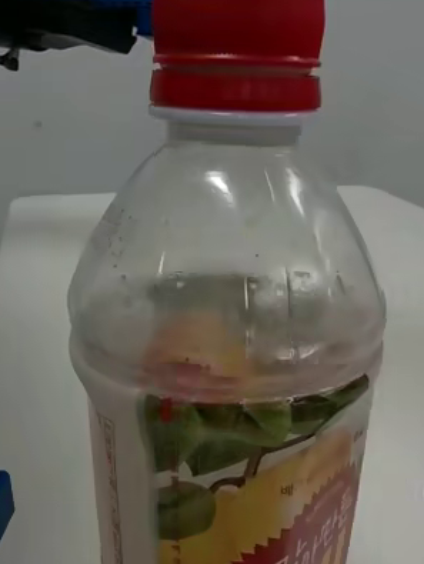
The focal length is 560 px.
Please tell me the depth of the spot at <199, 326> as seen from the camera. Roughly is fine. 9 centimeters.
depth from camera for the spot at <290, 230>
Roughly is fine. 10 centimeters.
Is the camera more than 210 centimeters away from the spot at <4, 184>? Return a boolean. False
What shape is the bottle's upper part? It is rounded like a dome, narrowing up to a short neck.
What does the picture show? A close-up of a clear plastic bottle with a red cap and a fruit-and-leaf label, in front of a white surface and a gray wall.
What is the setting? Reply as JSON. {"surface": "white", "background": "plain gray wall"}
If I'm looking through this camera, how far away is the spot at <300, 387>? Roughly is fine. 10 centimeters.
